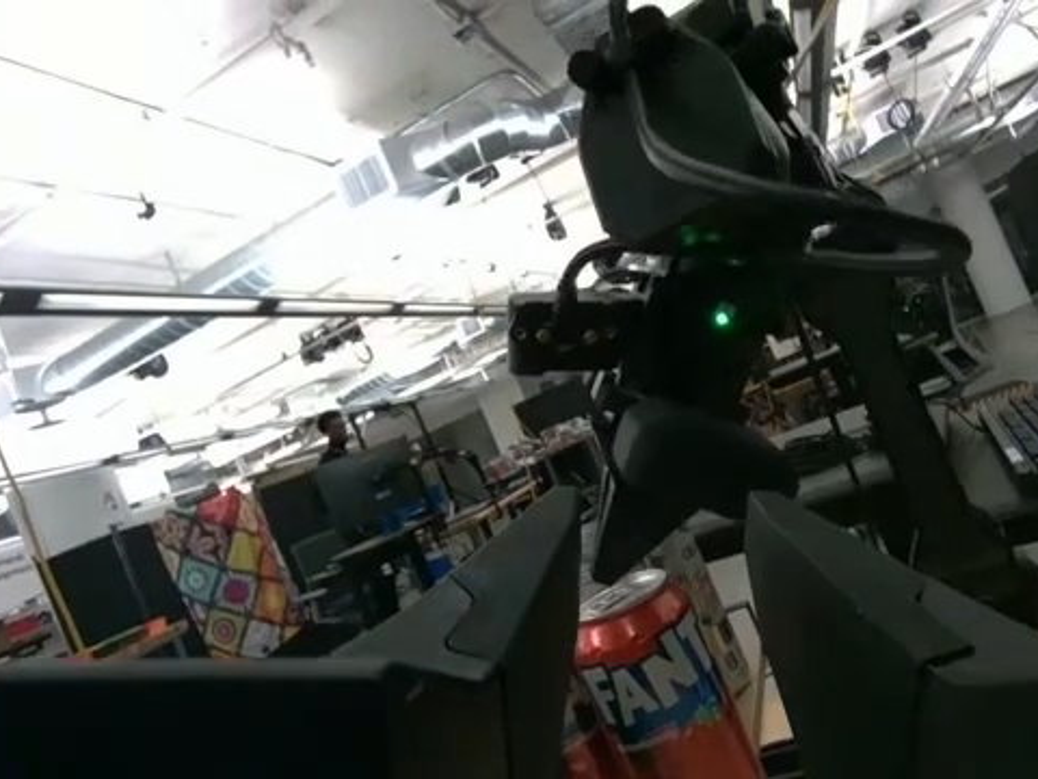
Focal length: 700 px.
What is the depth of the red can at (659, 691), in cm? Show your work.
True span ~ 5.7 cm
Edge pixels: (601, 718), (712, 668)
Apparent span = sqrt((712 - 601)**2 + (718 - 668)**2) = 122 px
Distance = focal length * true span / apparent span = 700 * 5.7 / 122 = 32.7 cm
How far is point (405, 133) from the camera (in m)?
3.786
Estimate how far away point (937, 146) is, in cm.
483.1
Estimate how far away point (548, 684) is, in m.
0.075
